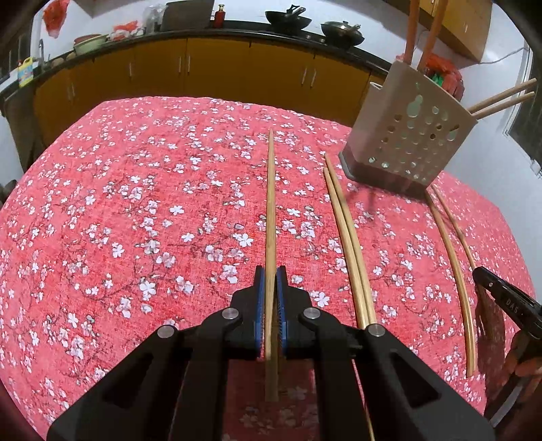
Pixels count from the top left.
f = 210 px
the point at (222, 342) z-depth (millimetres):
62
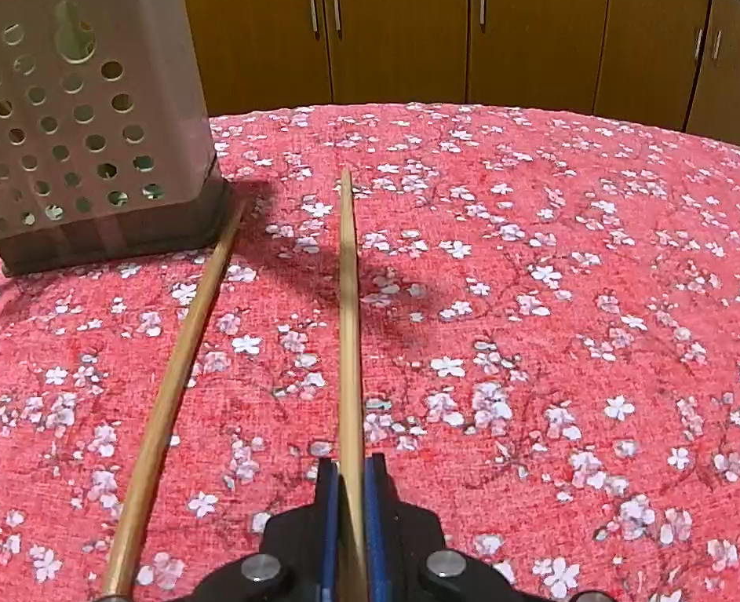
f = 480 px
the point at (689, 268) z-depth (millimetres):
190
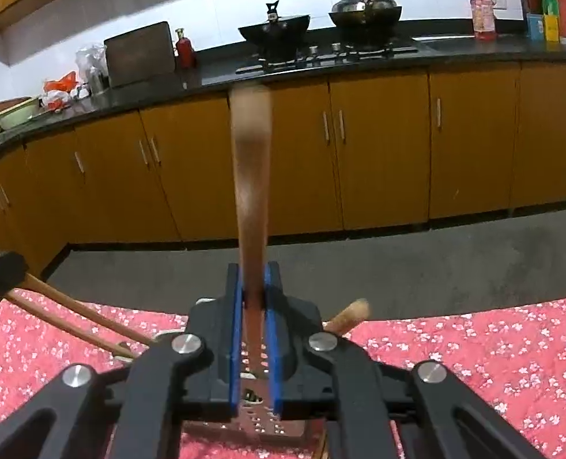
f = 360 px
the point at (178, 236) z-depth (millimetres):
1626
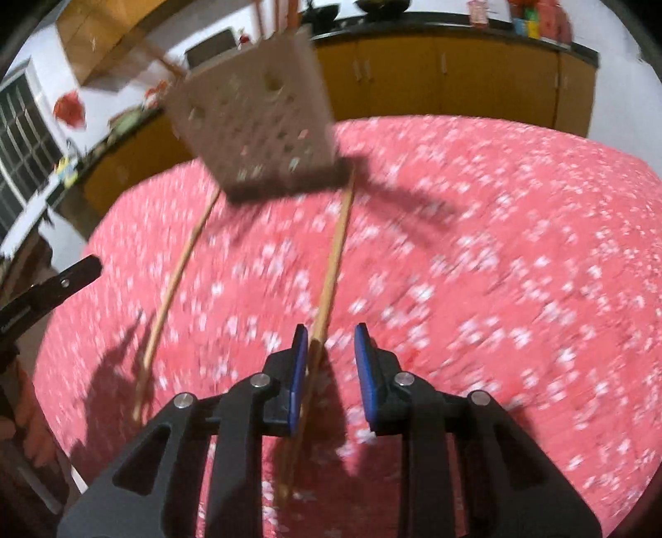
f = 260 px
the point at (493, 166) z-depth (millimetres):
194
